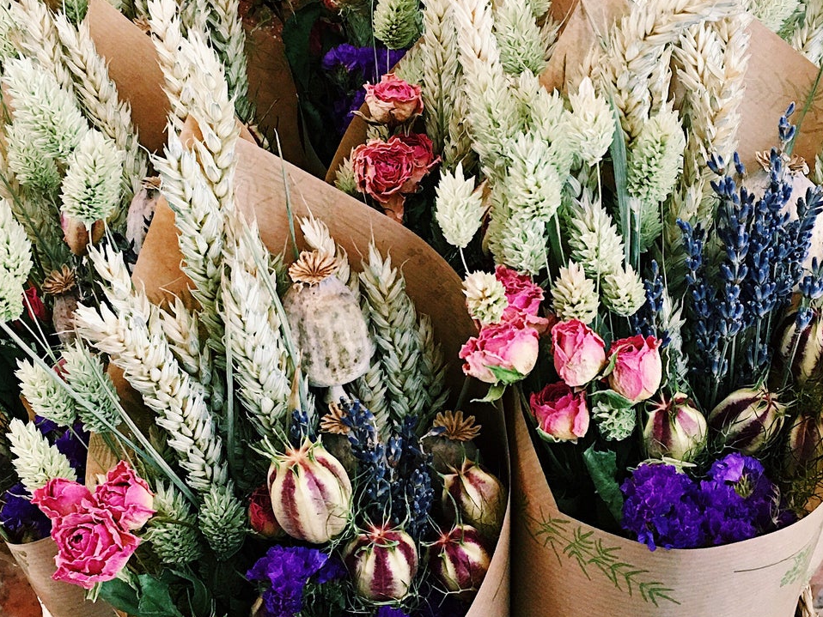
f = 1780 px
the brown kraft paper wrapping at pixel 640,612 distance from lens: 73cm
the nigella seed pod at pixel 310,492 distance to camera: 69cm
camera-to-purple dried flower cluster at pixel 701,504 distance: 71cm
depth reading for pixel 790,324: 76cm
